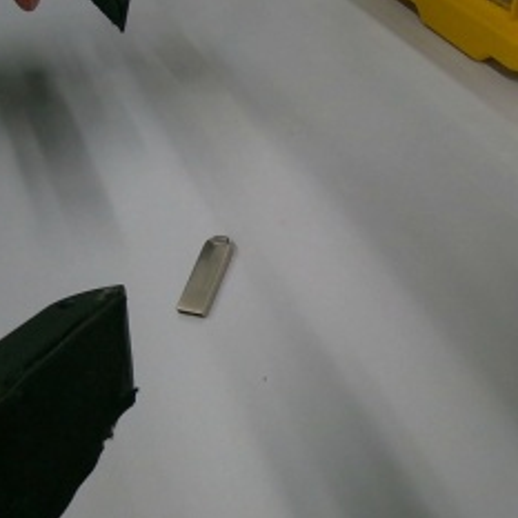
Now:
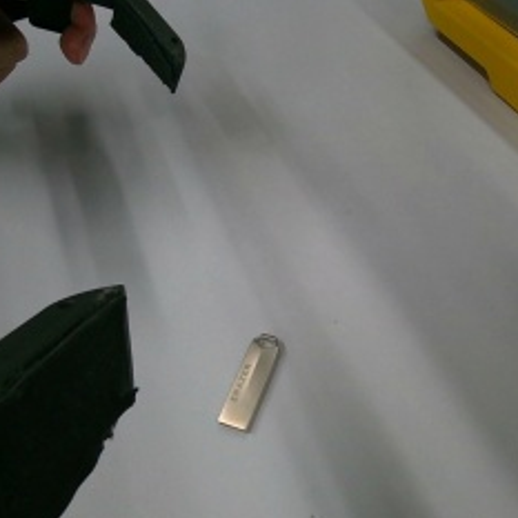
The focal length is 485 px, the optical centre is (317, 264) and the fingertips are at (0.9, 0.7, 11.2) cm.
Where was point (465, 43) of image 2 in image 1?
out of view
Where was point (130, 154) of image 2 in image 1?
[87, 102]
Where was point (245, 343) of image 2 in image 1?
[199, 245]
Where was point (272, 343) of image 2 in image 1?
[224, 242]
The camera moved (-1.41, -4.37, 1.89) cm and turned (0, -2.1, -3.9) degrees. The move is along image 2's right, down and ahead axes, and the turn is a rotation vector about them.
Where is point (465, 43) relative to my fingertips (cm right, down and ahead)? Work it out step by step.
Same point in image 1: out of view, so can't triangulate
Depth ≈ 27.9 cm
Right of the camera = (x - centre x) × depth / focal length = (465 - 317) × 27.9 / 485 = 8.5 cm
Down from the camera = (y - centre y) × depth / focal length = (43 - 264) × 27.9 / 485 = -12.7 cm
Offset = (right, down, depth) - fingertips = (8.5, -12.7, 27.9) - (0.9, 0.7, 11.2) = (7.6, -13.4, 16.7) cm
If I closed now, would that point be between the fingertips? no
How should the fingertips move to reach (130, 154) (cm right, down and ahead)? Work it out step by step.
Same point in image 1: (87, 102)
Lens distortion: small
With the camera's turn undone = (87, 102) rotated by (0, 2.1, 3.9) degrees = (120, 90)
Shift in y = 90 - 154 = -64 px
Pixels from centre = 90 - 264 = -174 px
Depth = (focal length × move down - pixels from centre × move ahead) / shift = (485 × (-4.37) - (-174) × 1.89) / (-64) = (-2119.45 - (-328.86)) / (-64) = -1790.59 / (-64) = 28.0 cm
Right of the camera = (x - centre x) × depth / focal length = (130 - 317) × 28.0 / 485 = -10.8 cm
Down from the camera = (y - centre y) × depth / focal length = (154 - 264) × 28.0 / 485 = -6.4 cm
Offset = (right, down, depth) - fingertips = (-10.8, -6.4, 28.0) - (0.9, 0.7, 11.2) = (-11.7, -7.1, 16.8) cm
If I closed now, would that point be between the fingertips? no
